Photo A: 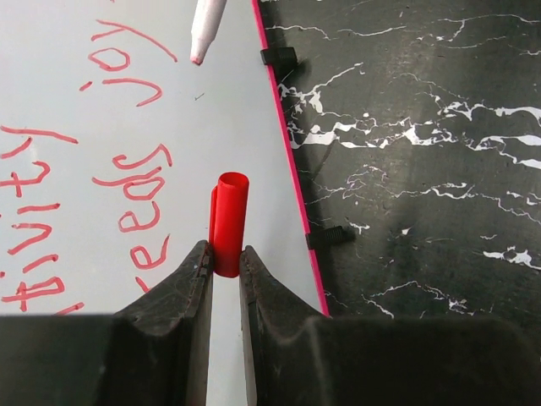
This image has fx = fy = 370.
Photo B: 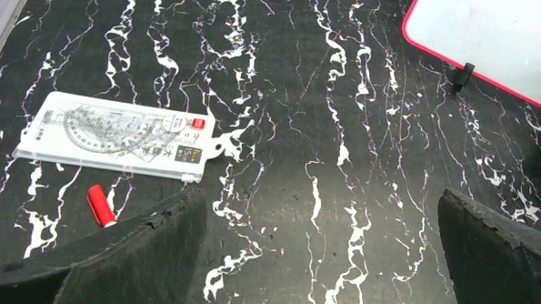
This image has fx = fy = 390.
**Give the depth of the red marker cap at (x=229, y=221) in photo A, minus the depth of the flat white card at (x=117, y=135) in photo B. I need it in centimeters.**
-27.4

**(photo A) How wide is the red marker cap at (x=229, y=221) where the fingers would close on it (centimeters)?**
1.3

